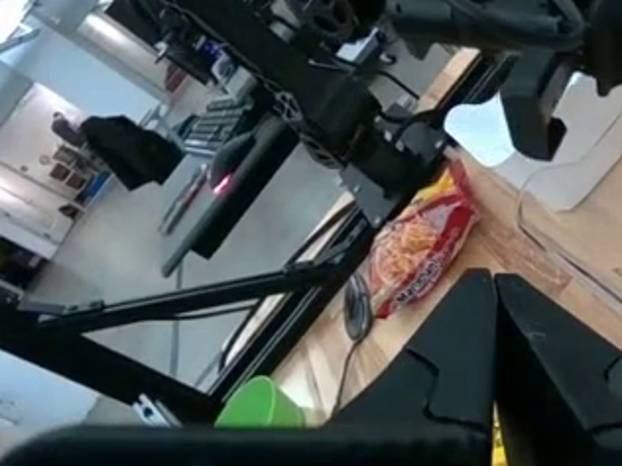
**How far from pixel (117, 329) is pixel (217, 246), in meters? A rough figure will do.**
0.4 metres

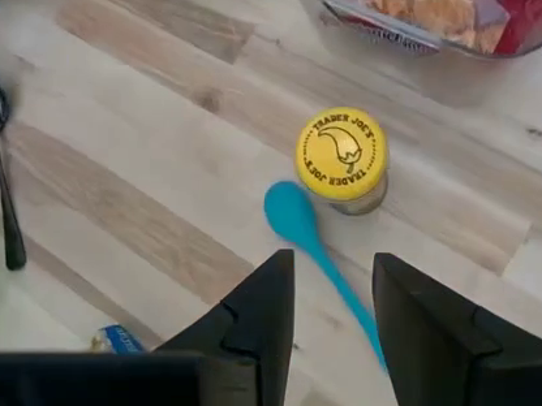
**How far from the spoon @ (315, 254) is pixel (457, 262), in meters? A rough figure will do.**
0.1 metres

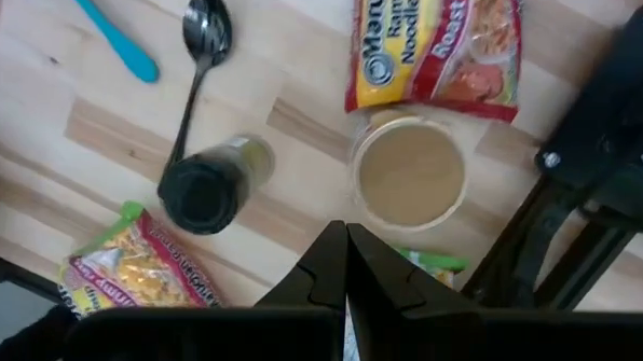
**How far from pixel (378, 79) is the tan cardboard cup @ (411, 174), in meters? A rough figure will do.**
0.1 metres

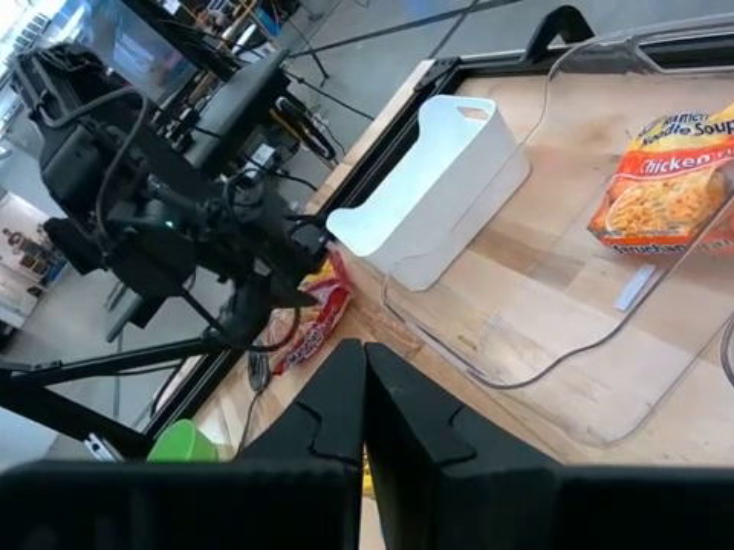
**How far from the chicken noodle soup packet @ (678, 168) is pixel (291, 333), in meters? A rough figure will do.**
0.4 metres

